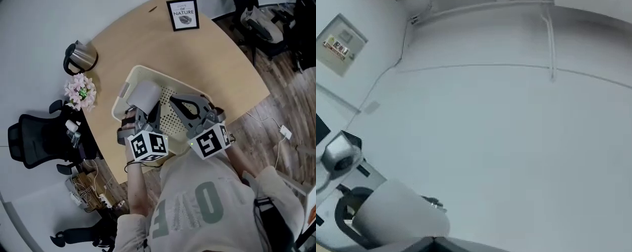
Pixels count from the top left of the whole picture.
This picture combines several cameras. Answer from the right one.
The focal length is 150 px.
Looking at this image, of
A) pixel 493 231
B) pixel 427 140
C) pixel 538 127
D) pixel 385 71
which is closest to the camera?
pixel 493 231

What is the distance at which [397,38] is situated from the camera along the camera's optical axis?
6.098 ft

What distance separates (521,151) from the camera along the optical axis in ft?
3.178

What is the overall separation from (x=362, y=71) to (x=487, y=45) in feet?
4.506

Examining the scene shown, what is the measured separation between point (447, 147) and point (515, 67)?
0.853m

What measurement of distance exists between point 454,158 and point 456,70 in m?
0.869

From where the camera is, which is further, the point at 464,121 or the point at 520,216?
the point at 464,121

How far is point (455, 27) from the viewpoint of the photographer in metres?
1.834

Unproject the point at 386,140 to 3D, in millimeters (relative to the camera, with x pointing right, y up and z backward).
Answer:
(-823, -110, -1290)

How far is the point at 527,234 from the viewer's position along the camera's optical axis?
2.379ft

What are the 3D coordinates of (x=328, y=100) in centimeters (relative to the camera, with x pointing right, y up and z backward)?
(-142.9, 36.6, -114.7)

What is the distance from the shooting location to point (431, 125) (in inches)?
48.52

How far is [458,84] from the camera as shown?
1.367m

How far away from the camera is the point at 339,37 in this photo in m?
1.181

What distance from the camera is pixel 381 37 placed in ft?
5.380

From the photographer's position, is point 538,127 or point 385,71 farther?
point 385,71

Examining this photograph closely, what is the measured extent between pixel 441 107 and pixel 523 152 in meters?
0.737

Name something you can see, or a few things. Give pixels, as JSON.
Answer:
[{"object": "cup", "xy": [398, 210]}]
